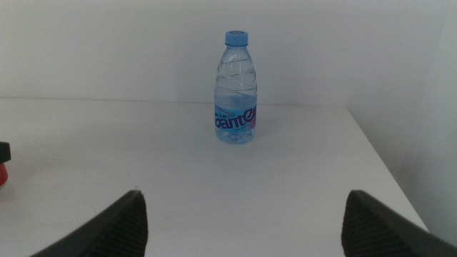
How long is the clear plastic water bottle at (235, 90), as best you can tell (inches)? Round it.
About 7in.
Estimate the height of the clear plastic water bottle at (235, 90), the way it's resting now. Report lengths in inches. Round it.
About 6in.
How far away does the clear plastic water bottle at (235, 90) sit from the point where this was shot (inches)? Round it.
About 19in.
